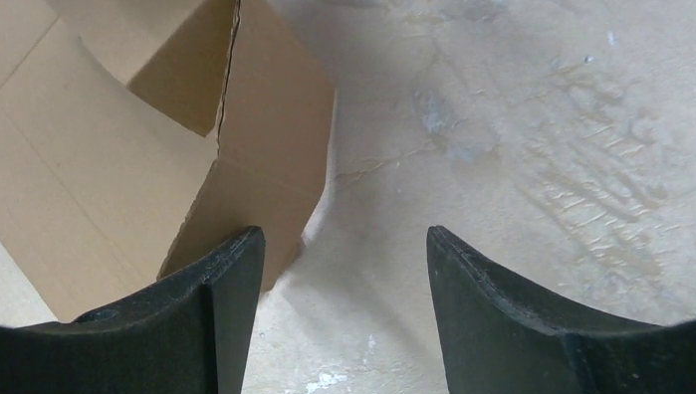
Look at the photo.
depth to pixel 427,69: 8 inches
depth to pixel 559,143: 7 inches
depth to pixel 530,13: 8 inches
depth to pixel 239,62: 5 inches
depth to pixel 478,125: 8 inches
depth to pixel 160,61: 5 inches
